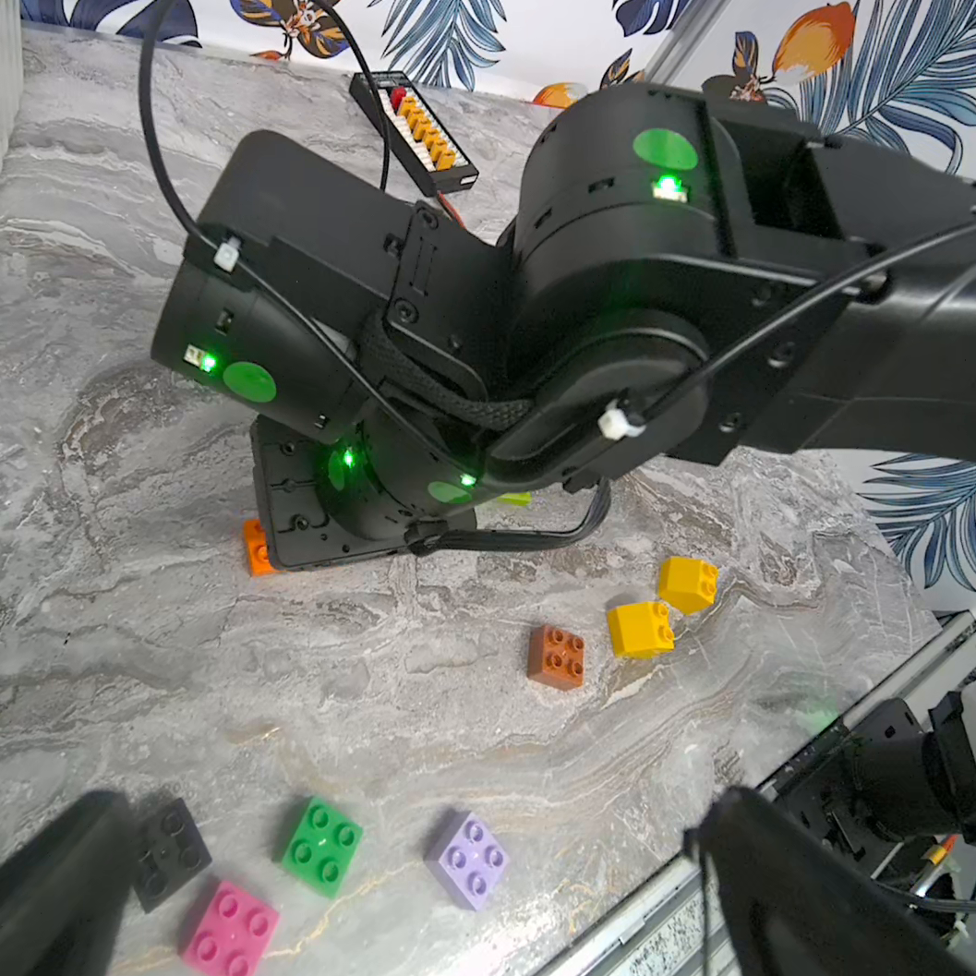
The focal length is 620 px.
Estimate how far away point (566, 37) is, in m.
0.740
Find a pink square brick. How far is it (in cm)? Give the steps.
Location: (237, 925)
Opposite edges: (200, 921), (263, 954)
Size in the image = √((263 − 200)² + (954 − 921)²) = 71 px
Actual size ≈ 3.2 cm
Distance from the camera = focal length × actual size / size in the image = 620 × 3.2 / 71 = 27.9 cm
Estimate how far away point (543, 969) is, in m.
0.344
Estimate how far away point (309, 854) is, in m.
0.306
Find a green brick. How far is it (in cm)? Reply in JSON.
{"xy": [323, 844], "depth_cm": 30.9}
